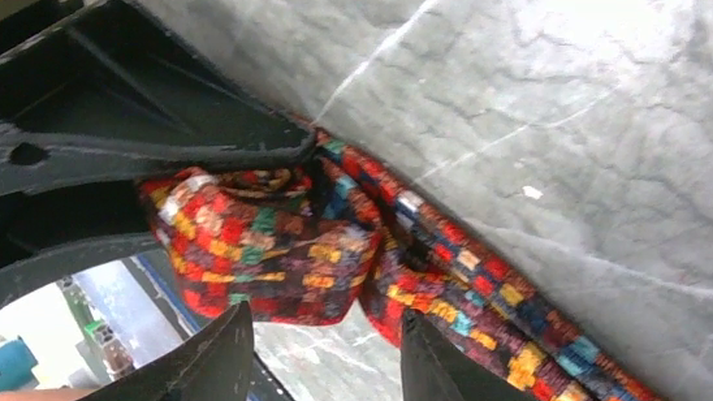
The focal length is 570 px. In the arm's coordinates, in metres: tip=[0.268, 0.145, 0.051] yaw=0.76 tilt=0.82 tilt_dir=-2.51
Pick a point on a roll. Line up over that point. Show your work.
Roll: pixel (266, 246)
Going straight down, the gripper lands at: (420, 250)
Error right in the image ≈ -0.025 m
Error up in the image ≈ 0.009 m
Image right, in the arm's axes = (cos(yaw), sin(yaw)) = (cos(0.76), sin(0.76)) = (0.725, 0.689)
Image up, in the arm's axes = (-sin(yaw), cos(yaw)) = (-0.689, 0.725)
Move = error right · image right + error up · image up = -0.025 · (0.725, 0.689) + 0.009 · (-0.689, 0.725) = (-0.024, -0.011) m
Target = tip + move = (0.268, 0.145) + (-0.024, -0.011) = (0.244, 0.134) m
Distance to move = √((-0.024)² + (-0.011)²) = 0.026 m
Already lined up (within 0.02 m)? 0.026 ≥ 0.02, so no
